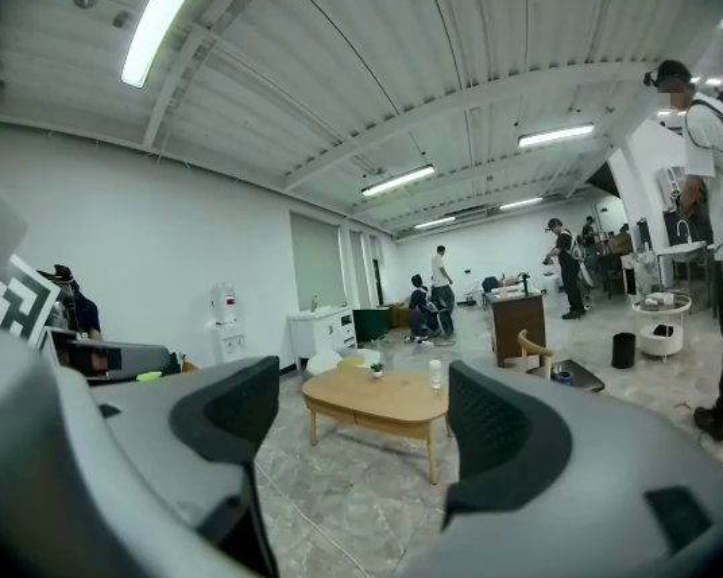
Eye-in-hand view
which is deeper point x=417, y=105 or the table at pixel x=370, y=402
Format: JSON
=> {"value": "point x=417, y=105"}
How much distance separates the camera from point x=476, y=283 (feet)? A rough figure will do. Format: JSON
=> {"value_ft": 16}
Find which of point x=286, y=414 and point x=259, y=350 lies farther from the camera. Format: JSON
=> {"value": "point x=259, y=350"}
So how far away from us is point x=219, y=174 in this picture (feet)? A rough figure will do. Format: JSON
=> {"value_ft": 7}
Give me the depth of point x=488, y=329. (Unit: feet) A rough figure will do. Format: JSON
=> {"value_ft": 11}
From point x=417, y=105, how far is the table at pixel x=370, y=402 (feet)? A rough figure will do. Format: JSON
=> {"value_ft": 9}
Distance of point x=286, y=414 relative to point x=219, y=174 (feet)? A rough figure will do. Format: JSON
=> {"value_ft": 9}
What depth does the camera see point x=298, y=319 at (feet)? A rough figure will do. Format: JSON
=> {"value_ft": 9}
